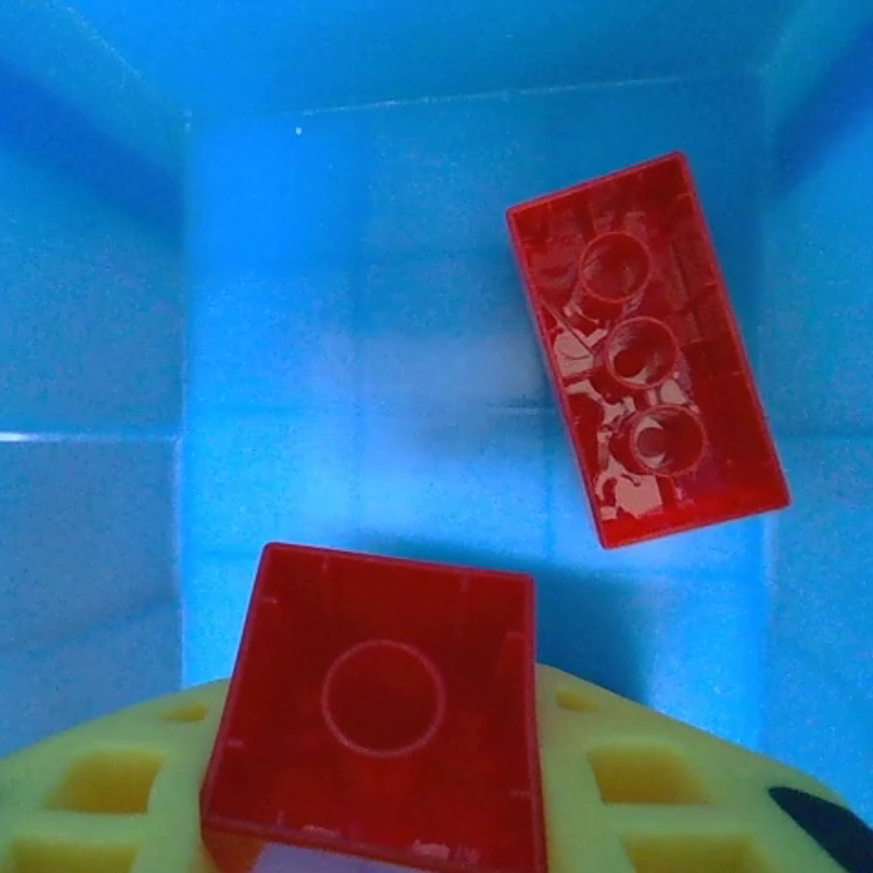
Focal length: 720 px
1. How far must I push the gripper forward so the fingertips line up with the blue bin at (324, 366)? I need it in centimeters. Return JSON.
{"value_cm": 8.3}
2. How far laterally do the gripper fingers have to travel to be aligned with the longer red brick at (647, 351)? I need it in centimeters. Return JSON. Use signs: + is right.
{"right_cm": 4.9}
3. How far is it from the fingertips to the small red brick at (378, 704)? I need it in centimeters. Return JSON.
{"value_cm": 1.7}
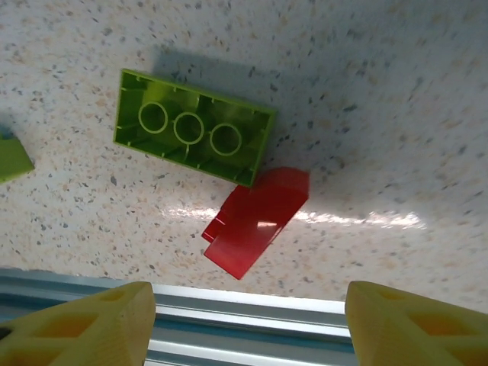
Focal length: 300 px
4. How far must I push the gripper forward so the fingertips line up with the upturned green brick at (194, 137)? I need it in centimeters. Return JSON.
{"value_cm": 5.4}
5. How far laterally do the gripper fingers have to travel to be aligned with the red brick at (257, 221)? I need it in centimeters. Return JSON. Positive means right.
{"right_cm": 0.3}
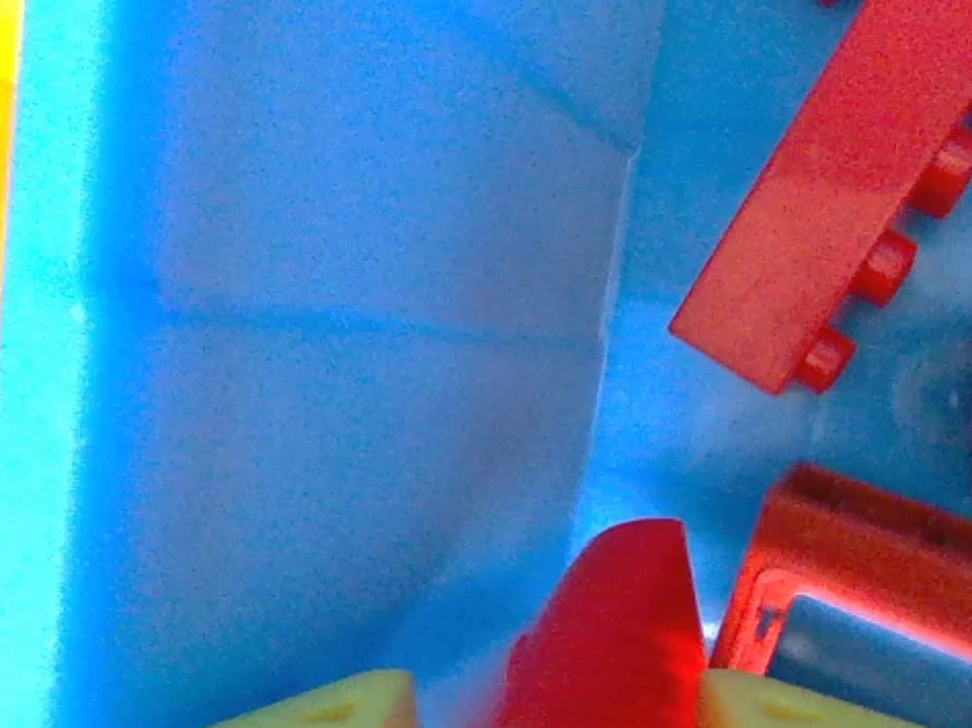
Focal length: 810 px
6. How far must I push the gripper forward so the fingertips line up with the long brick? I need it in centimeters. Return JSON.
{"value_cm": 4.4}
7. How far laterally do the gripper fingers have to travel to be aligned with the long brick? I need it in centimeters. Return JSON. Use signs: + is right.
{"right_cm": 4.3}
